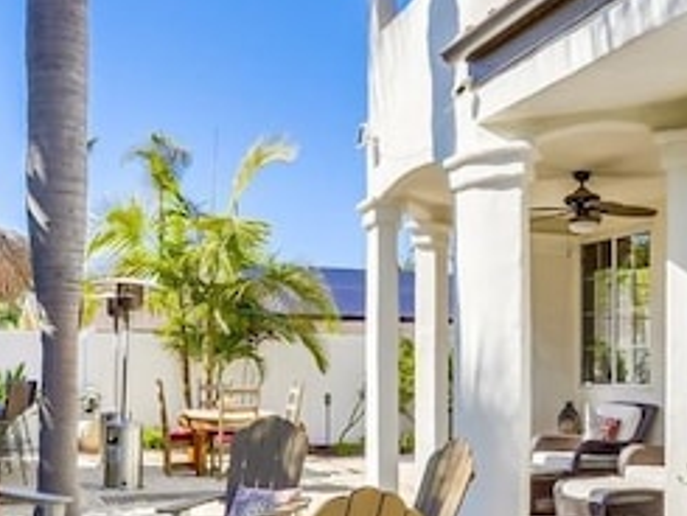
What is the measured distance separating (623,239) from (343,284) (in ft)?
47.5

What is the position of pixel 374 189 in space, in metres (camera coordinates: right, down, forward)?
(0.36, -0.72, 10.47)

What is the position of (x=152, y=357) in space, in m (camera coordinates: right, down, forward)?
(-3.72, 2.02, 18.50)

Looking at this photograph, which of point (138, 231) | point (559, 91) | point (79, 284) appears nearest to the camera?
point (559, 91)

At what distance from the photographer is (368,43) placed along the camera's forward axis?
10.8 meters

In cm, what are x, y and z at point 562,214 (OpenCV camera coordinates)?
(285, -54, 1199)

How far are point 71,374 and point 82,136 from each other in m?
2.15

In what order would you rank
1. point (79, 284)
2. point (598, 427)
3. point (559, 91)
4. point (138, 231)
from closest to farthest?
point (559, 91)
point (79, 284)
point (598, 427)
point (138, 231)

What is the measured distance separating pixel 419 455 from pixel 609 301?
404cm

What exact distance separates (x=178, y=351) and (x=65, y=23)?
316 inches

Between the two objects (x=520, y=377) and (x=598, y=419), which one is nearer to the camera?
(x=520, y=377)

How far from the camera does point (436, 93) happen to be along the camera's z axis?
29.1 ft

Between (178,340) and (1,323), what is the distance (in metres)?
16.0

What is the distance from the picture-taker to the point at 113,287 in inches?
528

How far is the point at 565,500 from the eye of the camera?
8853mm

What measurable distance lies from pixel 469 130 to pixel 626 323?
5115mm

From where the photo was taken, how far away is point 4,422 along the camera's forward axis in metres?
13.7

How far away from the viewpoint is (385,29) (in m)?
10.3

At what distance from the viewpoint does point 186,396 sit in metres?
16.0

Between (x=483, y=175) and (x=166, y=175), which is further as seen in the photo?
(x=166, y=175)

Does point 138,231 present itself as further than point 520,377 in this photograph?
Yes

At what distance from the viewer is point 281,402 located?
18.5 meters

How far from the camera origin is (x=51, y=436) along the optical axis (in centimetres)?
834
